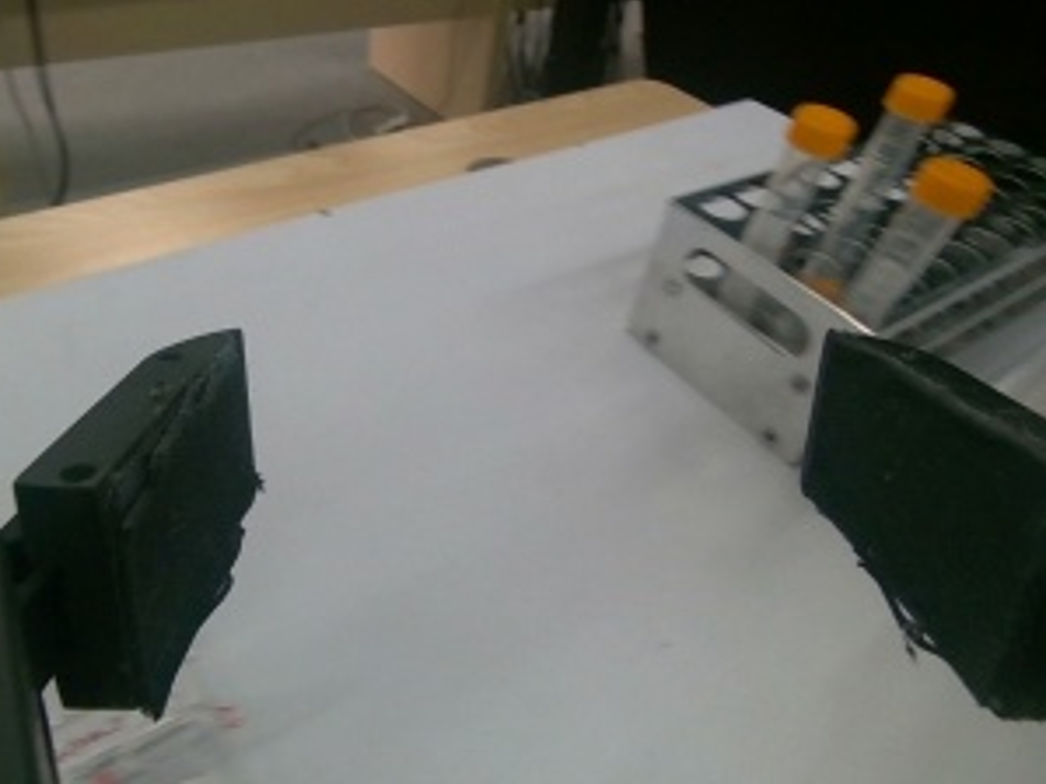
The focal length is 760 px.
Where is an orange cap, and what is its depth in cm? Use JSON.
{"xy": [953, 183], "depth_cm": 24.3}
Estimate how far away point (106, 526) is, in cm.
6.3
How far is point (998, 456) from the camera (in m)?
0.071
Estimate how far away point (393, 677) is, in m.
0.232
